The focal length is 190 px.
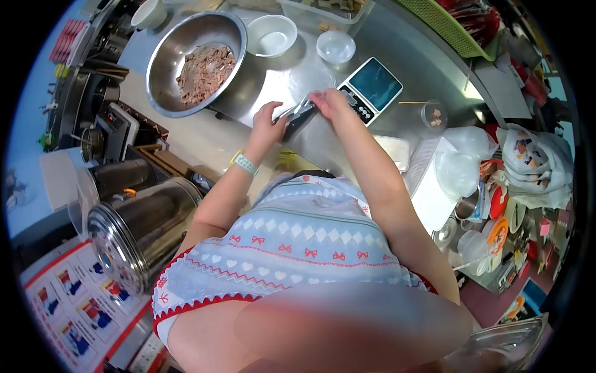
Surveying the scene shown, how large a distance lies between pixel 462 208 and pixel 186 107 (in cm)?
108.9

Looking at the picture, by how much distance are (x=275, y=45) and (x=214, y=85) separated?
243 millimetres

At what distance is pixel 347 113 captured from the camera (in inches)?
15.38

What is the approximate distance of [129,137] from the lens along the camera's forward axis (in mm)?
999

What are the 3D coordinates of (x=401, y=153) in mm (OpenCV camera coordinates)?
(340, -111, 543)

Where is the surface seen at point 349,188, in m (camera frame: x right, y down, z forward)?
(0.140, 0.000, 0.491)

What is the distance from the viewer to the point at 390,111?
0.532m

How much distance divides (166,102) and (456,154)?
3.038 feet

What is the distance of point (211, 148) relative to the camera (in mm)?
1533

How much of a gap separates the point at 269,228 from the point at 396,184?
250 mm

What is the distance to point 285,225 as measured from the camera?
0.895 feet

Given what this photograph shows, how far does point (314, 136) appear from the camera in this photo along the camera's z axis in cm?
57.3

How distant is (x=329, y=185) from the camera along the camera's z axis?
0.482m

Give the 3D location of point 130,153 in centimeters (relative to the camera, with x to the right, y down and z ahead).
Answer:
(-122.1, -25.9, 99.2)

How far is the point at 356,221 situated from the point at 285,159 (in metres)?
1.077

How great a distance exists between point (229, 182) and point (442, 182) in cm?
57.8

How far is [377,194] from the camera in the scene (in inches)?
13.50

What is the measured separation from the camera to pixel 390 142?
0.537 meters
